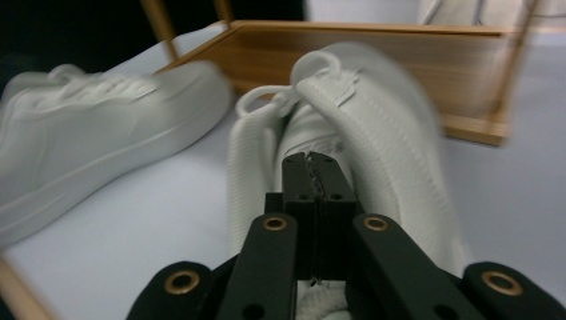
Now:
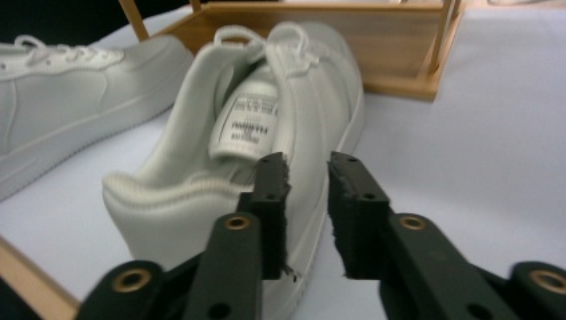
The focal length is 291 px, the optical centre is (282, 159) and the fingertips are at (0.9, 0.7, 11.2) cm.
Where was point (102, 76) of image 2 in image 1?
[134, 108]
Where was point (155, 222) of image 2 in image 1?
out of view
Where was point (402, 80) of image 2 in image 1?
[461, 119]
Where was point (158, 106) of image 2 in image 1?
[190, 136]
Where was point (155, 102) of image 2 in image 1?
[187, 132]
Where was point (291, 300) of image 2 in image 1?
out of view
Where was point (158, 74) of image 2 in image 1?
[192, 103]
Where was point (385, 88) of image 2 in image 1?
[441, 128]
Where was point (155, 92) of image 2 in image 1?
[188, 123]
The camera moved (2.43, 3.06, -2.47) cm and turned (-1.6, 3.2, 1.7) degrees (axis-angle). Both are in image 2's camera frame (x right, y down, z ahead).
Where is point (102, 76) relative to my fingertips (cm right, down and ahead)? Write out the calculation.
Same point in image 1: (134, 108)
Lens distortion: small
Corrected for the turn = (134, 108) rotated by (1.6, -3.2, -1.7) degrees = (110, 103)
Disparity in y = 103 - 76 = 27 px
Pixels from centre = 103 - 159 = -56 px
Depth = (focal length * move down - pixels from centre * move ahead) / disparity = (291 * 3.06 - (-56) * (-2.47)) / 27 = (890.46 - 138.32) / 27 = 752.14 / 27 = 27.9 cm
Right of the camera: about -17.5 cm
Down from the camera: about -8.0 cm
Offset = (right, down, depth) - fingertips = (-17.5, -8.0, 27.9) - (0.9, 0.7, 11.2) = (-18.4, -8.7, 16.7) cm
Between the fingers? no
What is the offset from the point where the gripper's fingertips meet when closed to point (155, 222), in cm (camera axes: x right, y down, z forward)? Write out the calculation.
Same point in image 1: out of view, so can't triangulate
Depth by eye: about 10.4 cm
Right of the camera = (x - centre x) * depth / focal length = (155 - 282) * 10.4 / 291 = -4.5 cm
Down from the camera = (y - centre y) * depth / focal length = (222 - 159) * 10.4 / 291 = 2.3 cm
Offset = (right, down, depth) - fingertips = (-4.5, 2.3, 10.4) - (0.9, 0.7, 11.2) = (-5.4, 1.6, -0.8) cm
Between the fingers? no
